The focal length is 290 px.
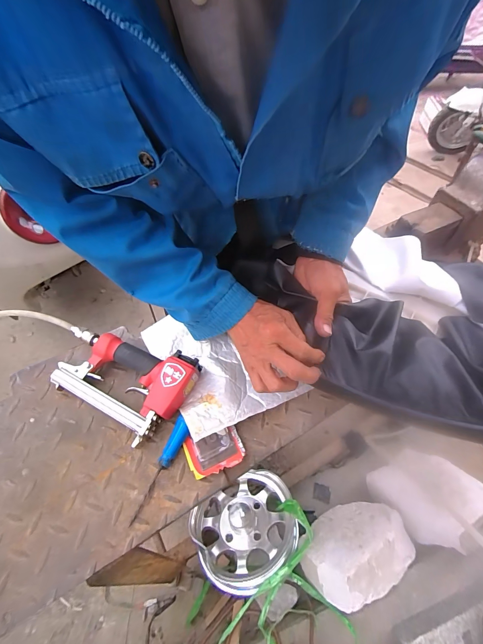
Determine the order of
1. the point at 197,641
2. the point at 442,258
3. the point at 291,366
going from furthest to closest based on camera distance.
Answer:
the point at 197,641, the point at 442,258, the point at 291,366

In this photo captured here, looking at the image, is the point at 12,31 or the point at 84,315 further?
the point at 84,315

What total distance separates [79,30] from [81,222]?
7.68 inches

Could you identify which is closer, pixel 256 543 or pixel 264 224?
pixel 264 224

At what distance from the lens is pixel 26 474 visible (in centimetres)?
39.5

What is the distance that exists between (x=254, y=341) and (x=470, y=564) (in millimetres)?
793

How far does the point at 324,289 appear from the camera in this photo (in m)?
0.401

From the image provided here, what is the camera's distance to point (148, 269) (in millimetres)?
374

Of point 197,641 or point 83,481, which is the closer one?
point 83,481

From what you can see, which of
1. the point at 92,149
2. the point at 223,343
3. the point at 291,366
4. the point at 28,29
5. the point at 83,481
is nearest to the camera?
the point at 28,29

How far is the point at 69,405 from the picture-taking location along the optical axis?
1.471ft

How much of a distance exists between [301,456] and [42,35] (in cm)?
101.9

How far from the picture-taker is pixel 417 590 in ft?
2.185

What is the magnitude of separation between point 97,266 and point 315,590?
2.743 feet

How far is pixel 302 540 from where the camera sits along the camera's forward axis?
0.726 meters

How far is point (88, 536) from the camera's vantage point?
35.9 centimetres

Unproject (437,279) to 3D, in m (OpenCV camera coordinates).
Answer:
(0.306, -0.066, 0.457)

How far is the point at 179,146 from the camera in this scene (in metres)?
0.240

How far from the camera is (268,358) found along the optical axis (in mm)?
359

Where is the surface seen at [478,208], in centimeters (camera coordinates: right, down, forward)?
(41.9, -20.1, 51.8)

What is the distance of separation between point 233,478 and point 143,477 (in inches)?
4.79

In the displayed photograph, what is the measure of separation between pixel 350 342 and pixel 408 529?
0.642 meters

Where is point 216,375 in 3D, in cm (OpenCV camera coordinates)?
(-4.0, 8.4, 46.1)
